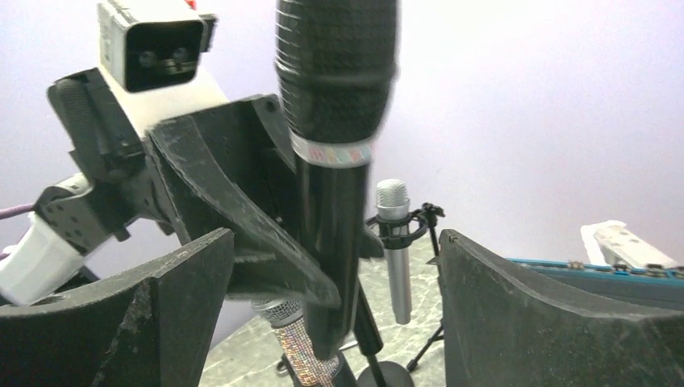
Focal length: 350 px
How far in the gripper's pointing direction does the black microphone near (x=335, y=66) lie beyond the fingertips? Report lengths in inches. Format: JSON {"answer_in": 0.9}
